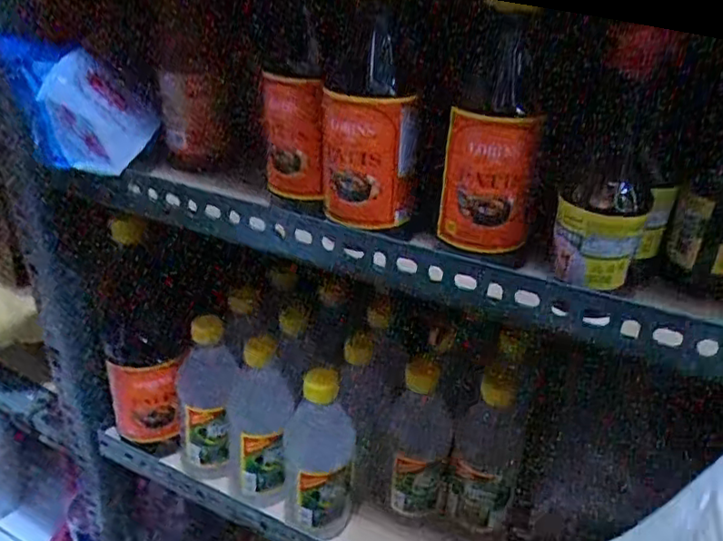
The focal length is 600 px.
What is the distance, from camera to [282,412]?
1.941 feet

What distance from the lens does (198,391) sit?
1.969ft

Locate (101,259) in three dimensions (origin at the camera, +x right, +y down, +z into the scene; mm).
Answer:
(-237, -10, 560)

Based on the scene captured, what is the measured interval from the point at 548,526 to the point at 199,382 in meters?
0.353

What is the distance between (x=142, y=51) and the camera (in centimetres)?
47.7

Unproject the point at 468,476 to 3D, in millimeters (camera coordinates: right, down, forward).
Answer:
(98, 188, 545)

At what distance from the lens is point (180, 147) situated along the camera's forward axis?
49.7 centimetres

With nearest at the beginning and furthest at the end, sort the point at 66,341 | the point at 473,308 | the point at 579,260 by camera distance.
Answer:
the point at 579,260 < the point at 473,308 < the point at 66,341

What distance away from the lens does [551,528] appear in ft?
1.740

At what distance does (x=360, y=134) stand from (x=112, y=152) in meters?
0.207

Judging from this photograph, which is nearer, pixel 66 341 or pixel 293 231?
pixel 293 231

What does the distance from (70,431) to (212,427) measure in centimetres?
19.7

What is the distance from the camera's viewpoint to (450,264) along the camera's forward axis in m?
0.360

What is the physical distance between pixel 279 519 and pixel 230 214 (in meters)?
0.311

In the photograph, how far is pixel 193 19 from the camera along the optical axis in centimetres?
43.2

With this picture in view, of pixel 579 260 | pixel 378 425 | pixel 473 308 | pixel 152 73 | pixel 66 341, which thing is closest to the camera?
pixel 579 260

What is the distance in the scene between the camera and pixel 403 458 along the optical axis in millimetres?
555

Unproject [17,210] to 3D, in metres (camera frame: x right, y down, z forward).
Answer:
(-0.305, -0.054, 0.550)

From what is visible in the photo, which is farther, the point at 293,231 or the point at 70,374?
the point at 70,374

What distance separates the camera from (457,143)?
1.125 ft

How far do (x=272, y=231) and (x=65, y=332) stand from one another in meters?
0.311

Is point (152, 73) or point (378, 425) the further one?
point (378, 425)

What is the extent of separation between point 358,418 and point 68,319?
29.6 cm
